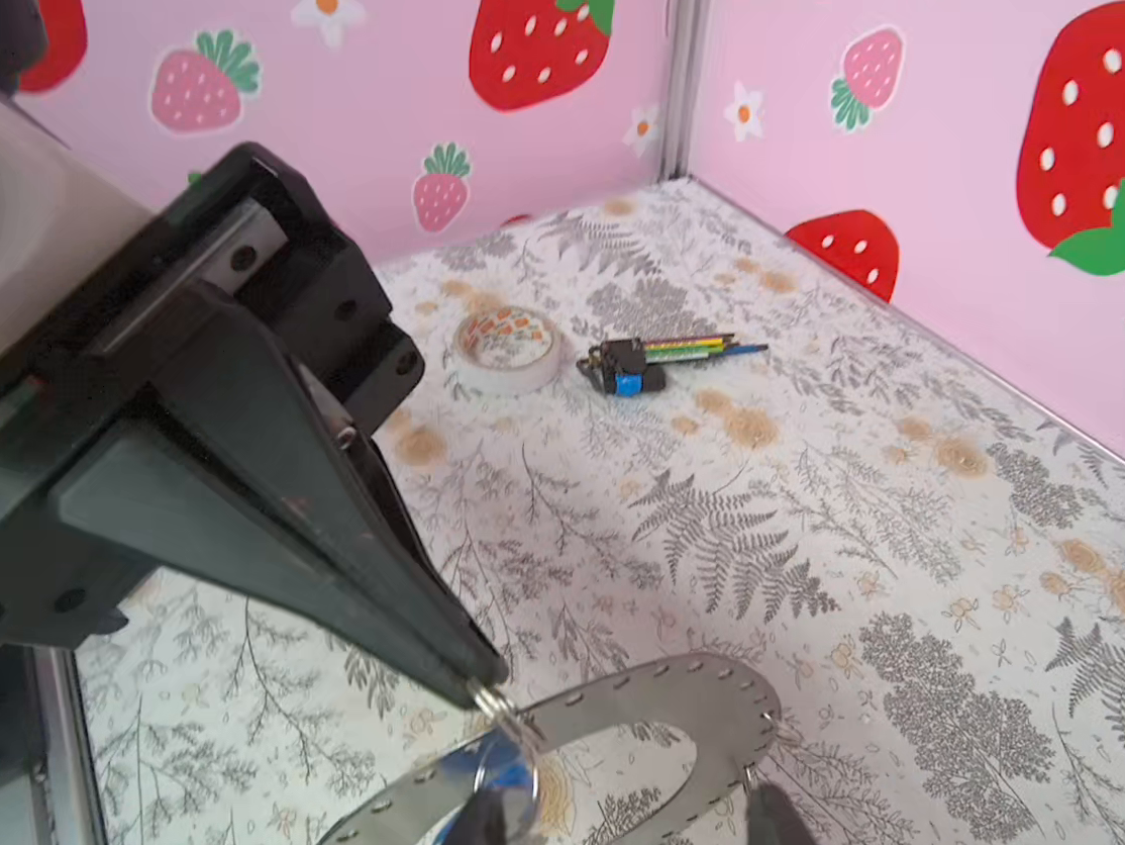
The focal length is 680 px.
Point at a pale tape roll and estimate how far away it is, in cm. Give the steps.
Pixel: (506, 341)
Edges: (452, 350), (564, 350)
Size in pixels = 564 − 452 = 112 px
Actual size ≈ 9.3 cm
Depth = focal length × actual size / size in pixels = 680 × 9.3 / 112 = 56.5 cm
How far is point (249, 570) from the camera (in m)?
0.120
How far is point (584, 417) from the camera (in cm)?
55.6
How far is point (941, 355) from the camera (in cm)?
65.2
